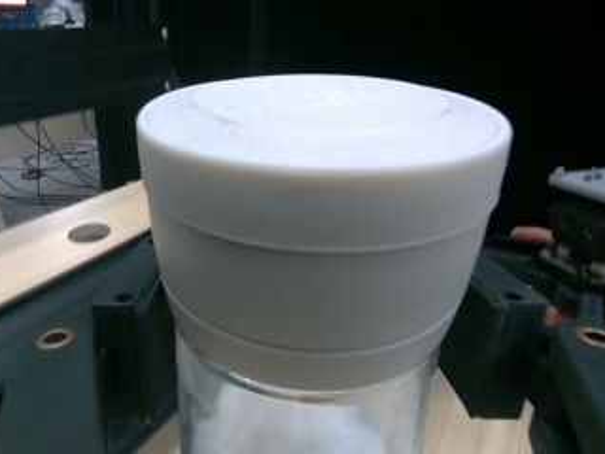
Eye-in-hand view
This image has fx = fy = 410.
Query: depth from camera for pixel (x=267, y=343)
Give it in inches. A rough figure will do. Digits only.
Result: 2
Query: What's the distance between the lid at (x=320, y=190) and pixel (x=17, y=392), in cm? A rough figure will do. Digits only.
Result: 5
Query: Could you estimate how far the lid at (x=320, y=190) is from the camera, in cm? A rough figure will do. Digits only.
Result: 5
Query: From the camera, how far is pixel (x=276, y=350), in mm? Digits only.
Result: 58
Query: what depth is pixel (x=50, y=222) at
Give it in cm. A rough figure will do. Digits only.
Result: 52
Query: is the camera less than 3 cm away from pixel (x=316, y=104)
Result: no
